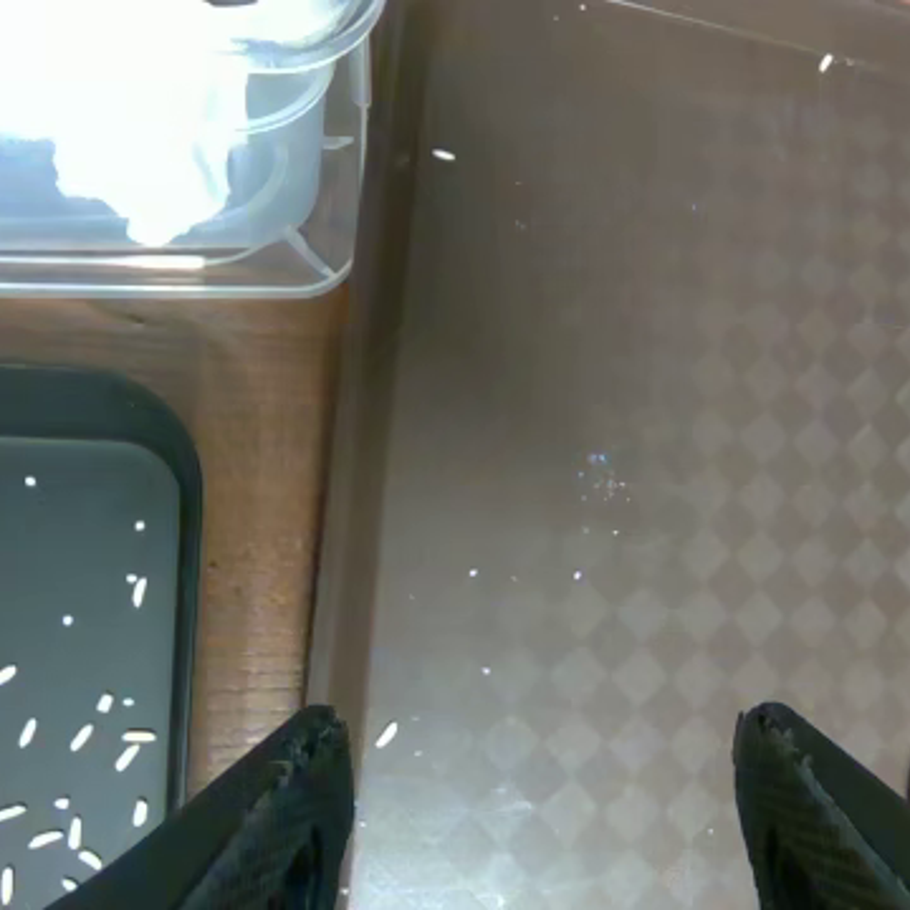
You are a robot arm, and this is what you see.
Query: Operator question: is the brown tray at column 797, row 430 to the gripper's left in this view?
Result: no
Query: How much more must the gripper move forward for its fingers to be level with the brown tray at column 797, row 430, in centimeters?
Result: About 15.6 centimeters, forward only.
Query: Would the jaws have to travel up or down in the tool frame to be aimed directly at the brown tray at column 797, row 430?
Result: It's down.
